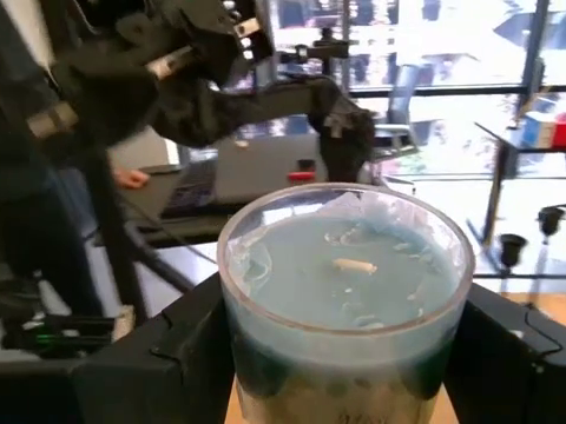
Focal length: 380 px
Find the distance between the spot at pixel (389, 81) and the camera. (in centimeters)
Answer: 342.4 centimeters
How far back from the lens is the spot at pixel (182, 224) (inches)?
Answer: 42.5 inches
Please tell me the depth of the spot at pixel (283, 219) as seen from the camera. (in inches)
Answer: 3.7 inches
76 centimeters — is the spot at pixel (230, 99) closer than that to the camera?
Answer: yes
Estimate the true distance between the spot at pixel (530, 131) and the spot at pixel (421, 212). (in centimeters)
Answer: 240.7 centimeters
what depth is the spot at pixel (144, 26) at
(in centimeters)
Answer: 26.2 centimeters
